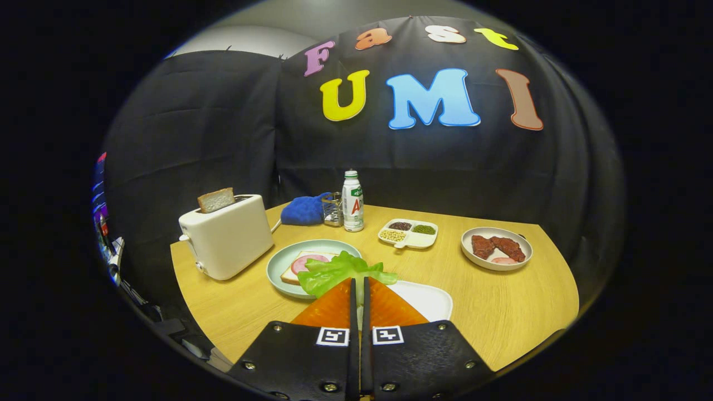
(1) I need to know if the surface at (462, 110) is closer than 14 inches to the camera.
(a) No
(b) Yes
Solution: a
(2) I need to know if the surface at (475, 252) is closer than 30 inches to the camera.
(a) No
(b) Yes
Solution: b
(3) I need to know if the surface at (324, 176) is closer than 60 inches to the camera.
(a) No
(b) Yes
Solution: b
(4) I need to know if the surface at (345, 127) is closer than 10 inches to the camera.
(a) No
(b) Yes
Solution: a
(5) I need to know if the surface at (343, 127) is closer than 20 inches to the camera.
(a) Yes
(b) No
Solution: b
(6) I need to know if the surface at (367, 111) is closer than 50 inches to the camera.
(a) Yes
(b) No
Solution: a
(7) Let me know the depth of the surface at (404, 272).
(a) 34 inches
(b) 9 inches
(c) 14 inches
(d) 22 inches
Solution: c
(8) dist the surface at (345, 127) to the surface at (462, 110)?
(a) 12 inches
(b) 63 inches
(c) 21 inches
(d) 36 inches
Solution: c
